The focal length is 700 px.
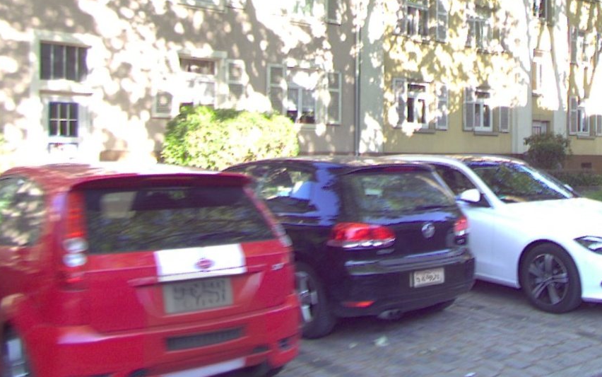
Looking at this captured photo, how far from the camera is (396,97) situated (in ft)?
74.2

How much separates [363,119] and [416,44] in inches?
142

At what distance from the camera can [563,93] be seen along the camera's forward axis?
91.4 feet

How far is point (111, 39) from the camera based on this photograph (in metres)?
17.1

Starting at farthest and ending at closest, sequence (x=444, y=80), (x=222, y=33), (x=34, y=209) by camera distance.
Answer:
(x=444, y=80) > (x=222, y=33) > (x=34, y=209)

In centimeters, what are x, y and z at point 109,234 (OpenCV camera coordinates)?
(-100, 23, 382)

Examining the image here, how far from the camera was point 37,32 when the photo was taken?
16117mm

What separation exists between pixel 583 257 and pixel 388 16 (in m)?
17.2

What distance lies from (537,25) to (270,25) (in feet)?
41.6

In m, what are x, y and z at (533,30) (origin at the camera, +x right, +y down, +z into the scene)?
(9.15, -5.97, 26.58)

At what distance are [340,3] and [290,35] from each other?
203 centimetres

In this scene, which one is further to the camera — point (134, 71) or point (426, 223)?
point (134, 71)

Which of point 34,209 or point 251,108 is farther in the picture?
point 251,108

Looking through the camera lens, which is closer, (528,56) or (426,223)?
(426,223)

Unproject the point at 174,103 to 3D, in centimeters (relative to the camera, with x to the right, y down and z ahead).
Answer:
(-316, -208, 1805)

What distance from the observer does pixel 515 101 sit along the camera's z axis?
1035 inches

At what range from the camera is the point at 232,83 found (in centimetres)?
1893

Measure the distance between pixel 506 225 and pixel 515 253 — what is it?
30cm

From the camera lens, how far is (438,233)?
19.1 feet

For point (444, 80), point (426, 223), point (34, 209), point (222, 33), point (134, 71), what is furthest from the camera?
point (444, 80)

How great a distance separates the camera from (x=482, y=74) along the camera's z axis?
25157mm

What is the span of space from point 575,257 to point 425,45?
705 inches

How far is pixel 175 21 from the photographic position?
59.0 feet
